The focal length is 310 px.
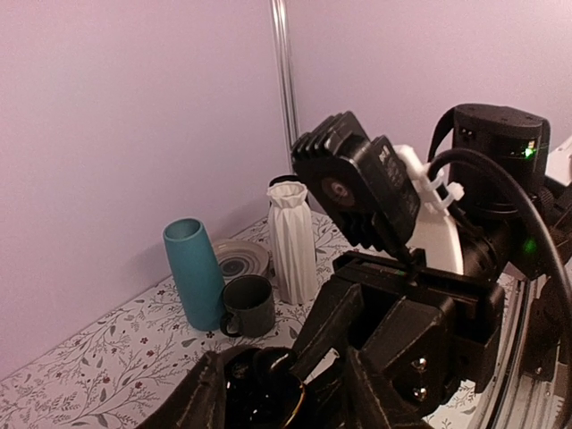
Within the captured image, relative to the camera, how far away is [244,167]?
0.82 m

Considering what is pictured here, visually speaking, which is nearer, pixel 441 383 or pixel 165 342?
pixel 441 383

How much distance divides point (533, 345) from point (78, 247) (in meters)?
0.91

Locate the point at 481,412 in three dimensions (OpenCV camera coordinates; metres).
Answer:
(0.301, 0.307, 0.325)

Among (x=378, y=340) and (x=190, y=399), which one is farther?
(x=378, y=340)

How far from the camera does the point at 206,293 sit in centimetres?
51.1

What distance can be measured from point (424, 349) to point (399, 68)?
0.67m

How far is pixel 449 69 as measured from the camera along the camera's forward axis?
534 millimetres

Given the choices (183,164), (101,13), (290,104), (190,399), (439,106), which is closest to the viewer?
(190,399)

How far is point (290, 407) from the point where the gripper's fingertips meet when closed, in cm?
2.1

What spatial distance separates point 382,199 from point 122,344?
62.6 centimetres

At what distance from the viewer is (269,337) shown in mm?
532

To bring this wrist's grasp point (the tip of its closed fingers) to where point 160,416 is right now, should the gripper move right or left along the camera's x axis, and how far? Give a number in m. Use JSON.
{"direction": "left", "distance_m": 0.029}

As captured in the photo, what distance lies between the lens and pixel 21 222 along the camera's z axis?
0.43 m

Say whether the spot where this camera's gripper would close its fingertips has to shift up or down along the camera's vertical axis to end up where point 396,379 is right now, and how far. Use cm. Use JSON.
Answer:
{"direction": "down", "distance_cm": 1.8}

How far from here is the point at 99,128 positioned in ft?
1.68

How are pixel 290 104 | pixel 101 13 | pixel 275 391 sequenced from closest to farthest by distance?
pixel 275 391 < pixel 101 13 < pixel 290 104

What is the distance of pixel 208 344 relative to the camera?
1.727ft

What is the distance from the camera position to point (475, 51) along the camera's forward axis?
0.48 meters

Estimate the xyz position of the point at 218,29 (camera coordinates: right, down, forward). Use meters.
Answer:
(-0.157, -0.441, 0.642)

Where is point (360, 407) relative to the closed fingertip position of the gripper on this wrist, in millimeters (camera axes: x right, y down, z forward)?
(21, 3, -22)

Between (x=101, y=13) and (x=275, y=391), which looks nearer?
(x=275, y=391)

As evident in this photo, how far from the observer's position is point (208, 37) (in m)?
0.63

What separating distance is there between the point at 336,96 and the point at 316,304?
0.72 metres

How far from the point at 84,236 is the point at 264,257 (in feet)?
1.36

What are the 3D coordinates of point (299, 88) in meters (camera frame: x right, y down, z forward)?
(0.048, -0.352, 0.838)

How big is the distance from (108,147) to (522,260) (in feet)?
2.17
